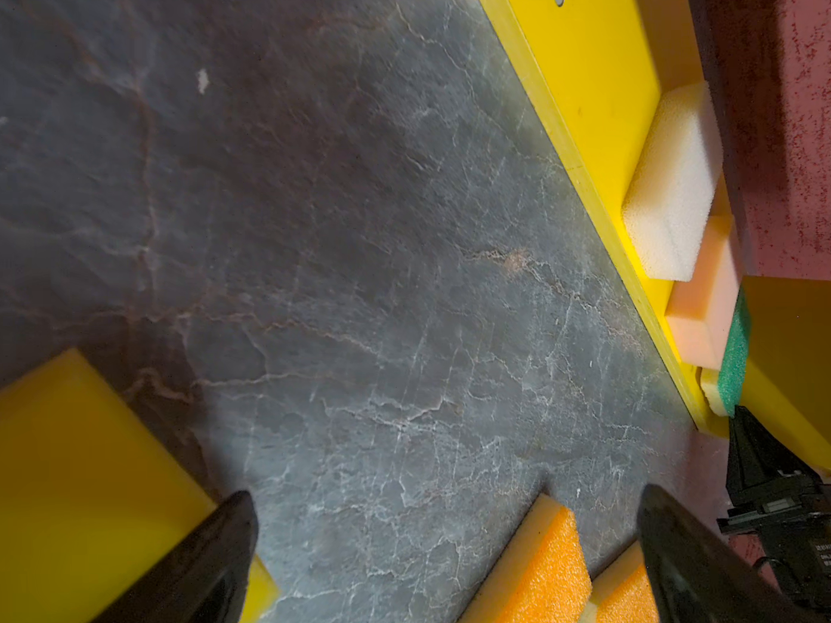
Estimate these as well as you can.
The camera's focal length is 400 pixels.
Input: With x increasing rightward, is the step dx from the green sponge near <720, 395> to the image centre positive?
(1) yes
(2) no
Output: (2) no
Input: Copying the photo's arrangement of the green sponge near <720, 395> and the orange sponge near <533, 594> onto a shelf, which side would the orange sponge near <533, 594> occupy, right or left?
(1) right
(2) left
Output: (2) left
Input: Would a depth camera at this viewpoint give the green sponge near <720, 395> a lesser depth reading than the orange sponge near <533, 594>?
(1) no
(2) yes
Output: (1) no
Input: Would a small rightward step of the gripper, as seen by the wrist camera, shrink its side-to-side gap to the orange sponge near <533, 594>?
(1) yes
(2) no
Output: (1) yes
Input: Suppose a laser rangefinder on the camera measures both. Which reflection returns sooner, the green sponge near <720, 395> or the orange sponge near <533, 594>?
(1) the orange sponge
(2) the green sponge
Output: (1) the orange sponge
